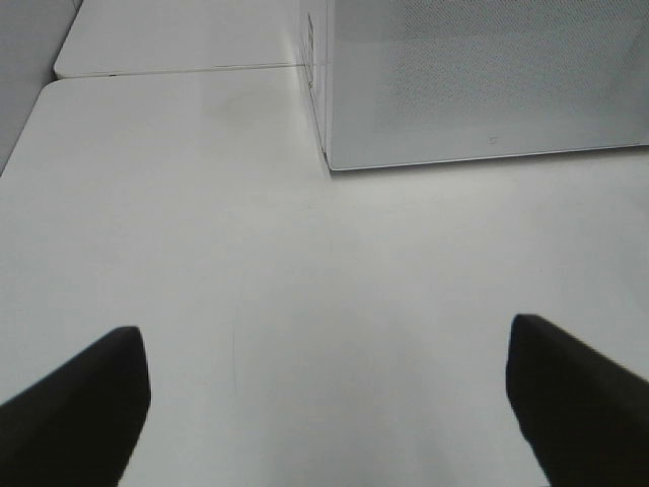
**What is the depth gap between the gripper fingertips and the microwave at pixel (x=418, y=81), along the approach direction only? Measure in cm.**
37.5 cm

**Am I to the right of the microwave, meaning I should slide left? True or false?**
false

